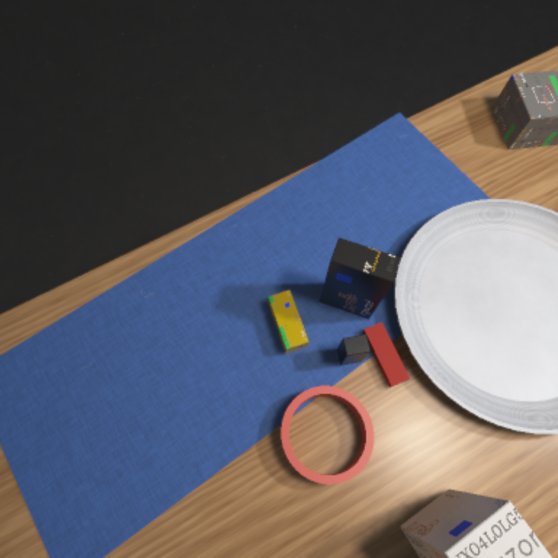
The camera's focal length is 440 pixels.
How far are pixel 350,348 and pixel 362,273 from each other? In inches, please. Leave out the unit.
3.2
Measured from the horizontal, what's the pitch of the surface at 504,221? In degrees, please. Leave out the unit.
28
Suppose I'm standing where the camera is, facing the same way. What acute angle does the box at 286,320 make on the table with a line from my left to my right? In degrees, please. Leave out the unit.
72
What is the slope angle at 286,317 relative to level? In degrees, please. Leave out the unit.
0
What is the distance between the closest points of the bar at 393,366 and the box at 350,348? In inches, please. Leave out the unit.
0.5
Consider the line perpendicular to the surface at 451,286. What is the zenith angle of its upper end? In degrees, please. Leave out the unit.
0
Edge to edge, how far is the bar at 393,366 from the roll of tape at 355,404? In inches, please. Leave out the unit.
1.6
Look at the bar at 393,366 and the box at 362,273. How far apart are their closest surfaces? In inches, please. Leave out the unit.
0.4
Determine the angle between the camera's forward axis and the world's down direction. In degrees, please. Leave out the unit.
22
